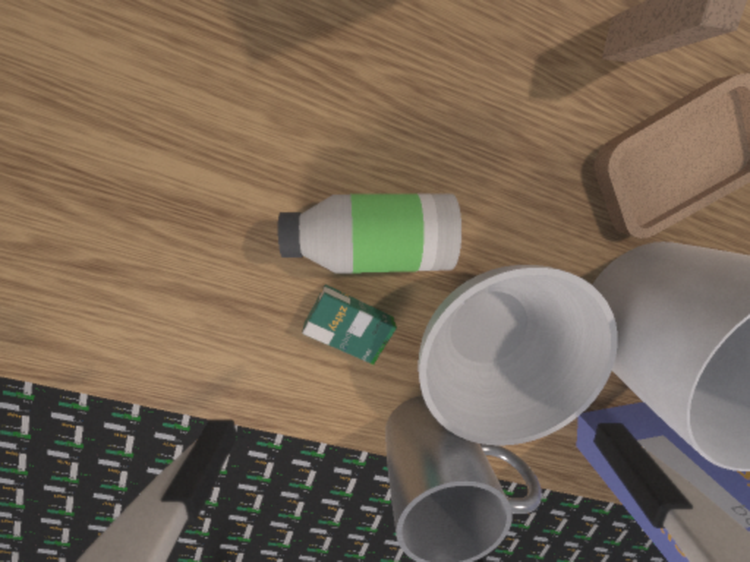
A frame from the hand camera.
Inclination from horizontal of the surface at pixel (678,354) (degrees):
88
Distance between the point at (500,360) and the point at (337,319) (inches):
5.7
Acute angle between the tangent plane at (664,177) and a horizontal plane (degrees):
0
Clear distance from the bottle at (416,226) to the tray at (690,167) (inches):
4.5
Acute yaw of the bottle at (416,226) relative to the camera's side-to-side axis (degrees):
0
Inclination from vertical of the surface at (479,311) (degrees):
90
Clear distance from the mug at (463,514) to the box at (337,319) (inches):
2.3
